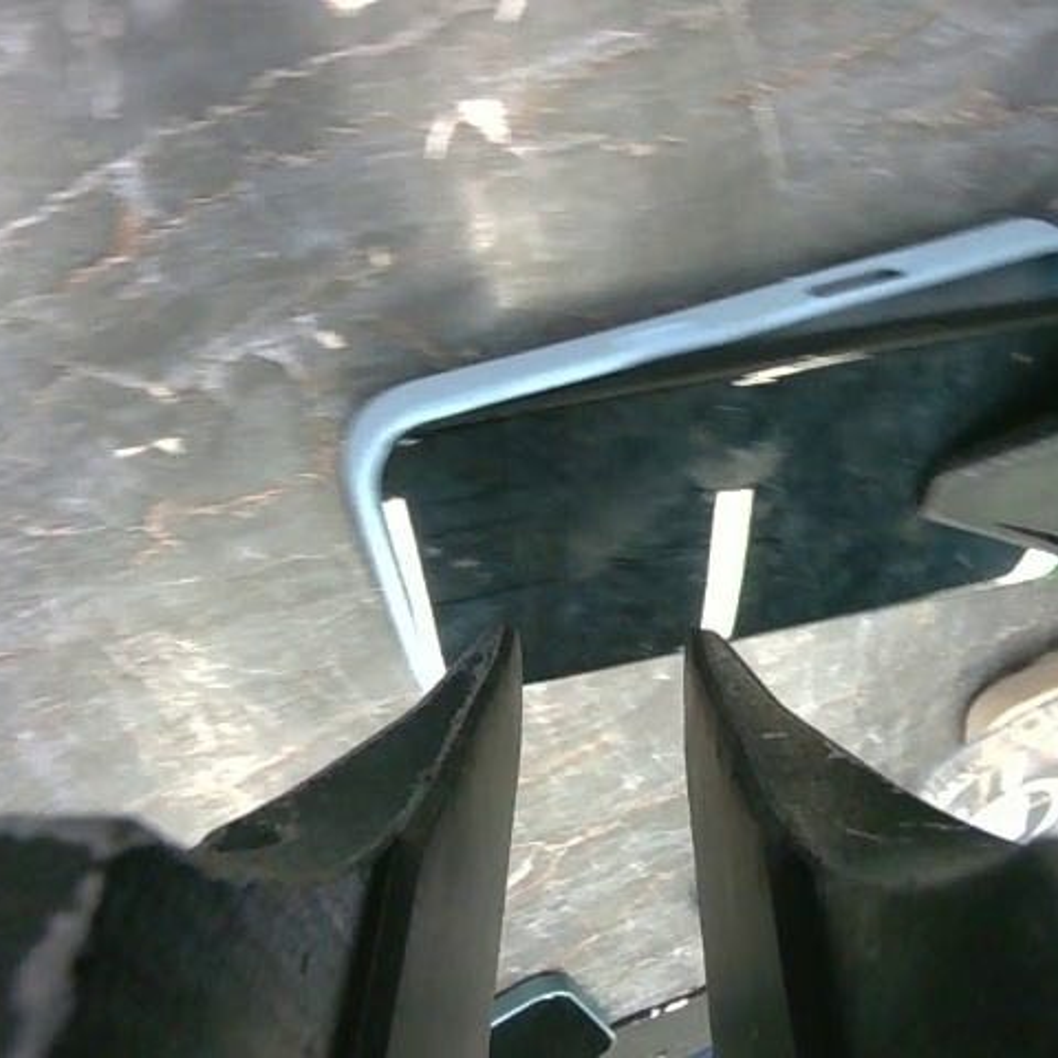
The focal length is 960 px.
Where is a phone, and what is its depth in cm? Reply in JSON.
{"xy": [622, 490], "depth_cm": 17.2}
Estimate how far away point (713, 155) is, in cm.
15.9
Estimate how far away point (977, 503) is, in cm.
18.8
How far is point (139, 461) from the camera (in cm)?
15.4
